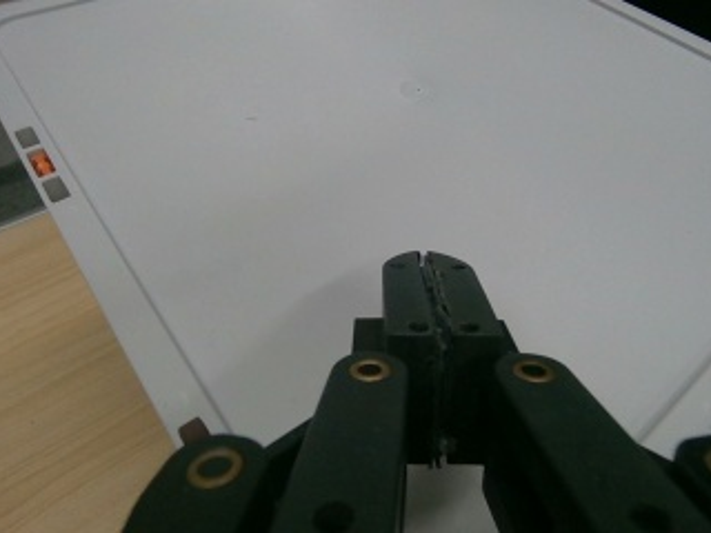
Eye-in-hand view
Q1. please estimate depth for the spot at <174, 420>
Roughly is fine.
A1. I'd estimate 9cm.

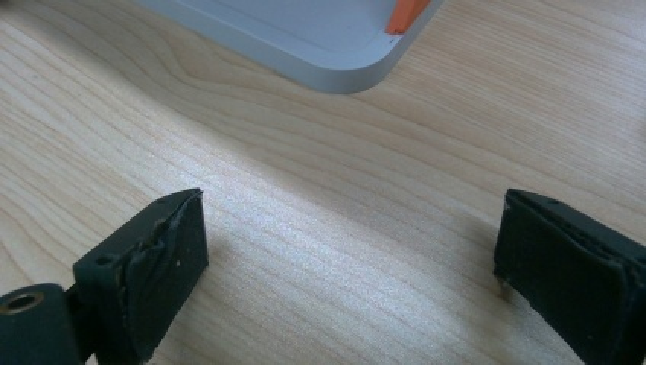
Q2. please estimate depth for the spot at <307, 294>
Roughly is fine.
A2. I'd estimate 9cm.

